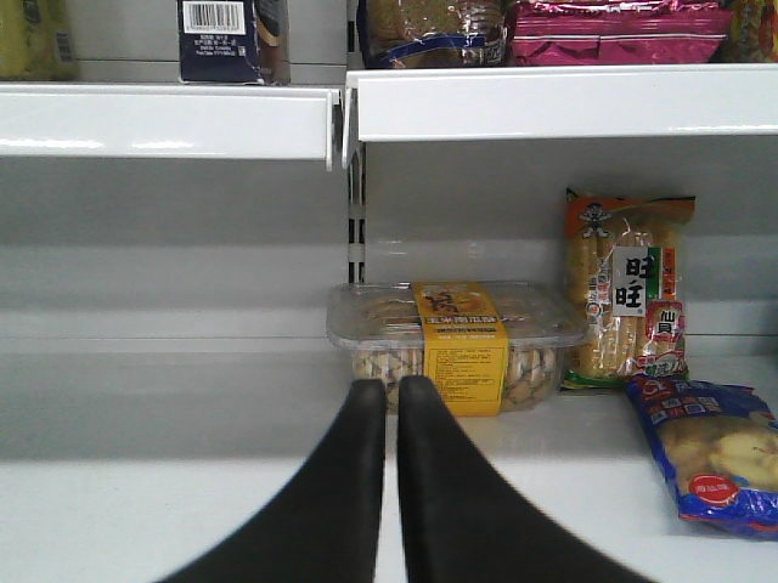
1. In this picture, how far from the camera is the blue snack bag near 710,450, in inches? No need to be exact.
18 inches.
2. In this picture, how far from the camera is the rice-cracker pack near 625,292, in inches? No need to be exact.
24 inches.
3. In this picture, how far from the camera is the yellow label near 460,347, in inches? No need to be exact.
20 inches.
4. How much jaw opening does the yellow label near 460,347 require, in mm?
72 millimetres.
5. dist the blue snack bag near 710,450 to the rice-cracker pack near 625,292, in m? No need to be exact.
0.19 metres.
